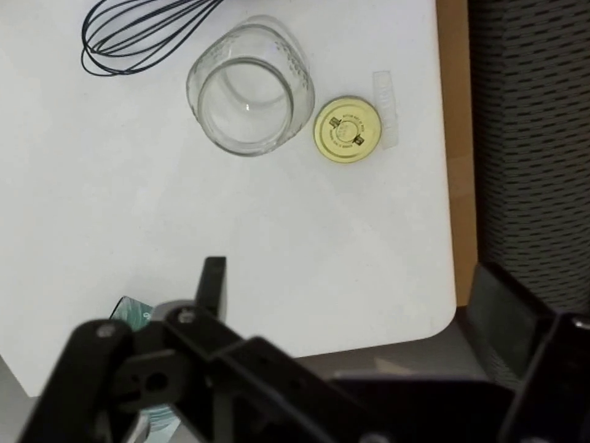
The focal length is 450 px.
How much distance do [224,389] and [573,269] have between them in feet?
2.02

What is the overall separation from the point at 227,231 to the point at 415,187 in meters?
0.21

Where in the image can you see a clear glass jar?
[247, 105]

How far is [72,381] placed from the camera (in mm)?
87

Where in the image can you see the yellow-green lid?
[348,130]

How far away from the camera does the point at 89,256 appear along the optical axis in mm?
530

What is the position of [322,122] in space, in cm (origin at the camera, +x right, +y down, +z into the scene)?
(2.7, -9.9, 45.1)

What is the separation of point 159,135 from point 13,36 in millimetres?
161

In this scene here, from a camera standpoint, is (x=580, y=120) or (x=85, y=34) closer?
(x=85, y=34)

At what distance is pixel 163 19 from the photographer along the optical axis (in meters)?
0.41

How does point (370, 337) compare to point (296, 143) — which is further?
point (370, 337)

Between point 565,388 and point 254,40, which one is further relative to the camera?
point 254,40

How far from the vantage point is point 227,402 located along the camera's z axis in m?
0.09

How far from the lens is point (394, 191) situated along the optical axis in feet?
1.61

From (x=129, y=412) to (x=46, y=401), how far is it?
0.03 meters

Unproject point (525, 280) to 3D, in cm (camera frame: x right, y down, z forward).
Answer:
(29.5, 7.5, 59.6)

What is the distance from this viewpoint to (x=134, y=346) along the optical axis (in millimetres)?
106

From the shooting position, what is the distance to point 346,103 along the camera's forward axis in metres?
0.44

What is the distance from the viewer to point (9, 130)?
459 millimetres
